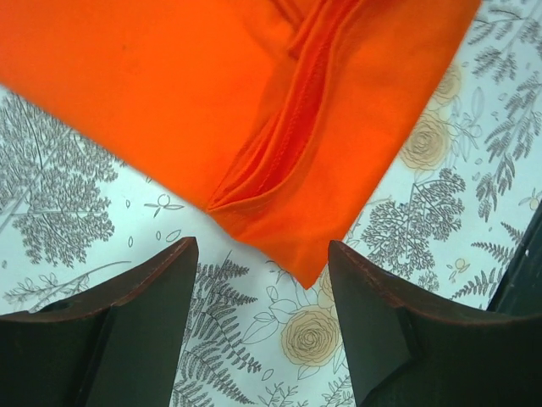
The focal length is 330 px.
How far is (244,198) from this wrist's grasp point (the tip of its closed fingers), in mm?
34

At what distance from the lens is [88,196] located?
0.180 metres

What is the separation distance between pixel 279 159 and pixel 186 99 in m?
0.060

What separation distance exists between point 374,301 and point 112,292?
0.069 m

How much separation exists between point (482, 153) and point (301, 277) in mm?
156

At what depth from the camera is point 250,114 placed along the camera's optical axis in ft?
0.614

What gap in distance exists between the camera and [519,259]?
9.47 inches

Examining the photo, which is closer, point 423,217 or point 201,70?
point 201,70

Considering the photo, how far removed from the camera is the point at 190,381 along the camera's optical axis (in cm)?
19.9

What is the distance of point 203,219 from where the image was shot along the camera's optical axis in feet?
0.634

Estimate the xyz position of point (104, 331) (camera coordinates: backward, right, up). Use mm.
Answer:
(-66, -32, -25)

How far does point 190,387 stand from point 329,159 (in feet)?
0.517

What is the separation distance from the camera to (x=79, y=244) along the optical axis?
7.12 inches

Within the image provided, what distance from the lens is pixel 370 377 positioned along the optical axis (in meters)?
0.091

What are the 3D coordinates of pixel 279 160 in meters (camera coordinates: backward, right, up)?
(-0.179, 0.008, 0.025)

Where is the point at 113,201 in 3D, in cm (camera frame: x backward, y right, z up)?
(-18.3, -8.3, 0.3)

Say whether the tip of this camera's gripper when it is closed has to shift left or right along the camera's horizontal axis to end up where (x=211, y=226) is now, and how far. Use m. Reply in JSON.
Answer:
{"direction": "left", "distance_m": 0.030}

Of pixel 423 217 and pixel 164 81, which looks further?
pixel 423 217

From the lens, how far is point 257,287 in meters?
0.203

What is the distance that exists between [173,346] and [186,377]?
3.95 inches

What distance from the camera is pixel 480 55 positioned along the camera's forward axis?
221 mm

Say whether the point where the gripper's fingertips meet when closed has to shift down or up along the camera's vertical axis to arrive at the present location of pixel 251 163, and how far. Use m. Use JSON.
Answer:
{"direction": "up", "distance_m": 0.041}

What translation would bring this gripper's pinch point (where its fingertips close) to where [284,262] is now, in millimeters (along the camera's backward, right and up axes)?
(-35, 13, -13)

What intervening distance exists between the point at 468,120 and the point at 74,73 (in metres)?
0.242
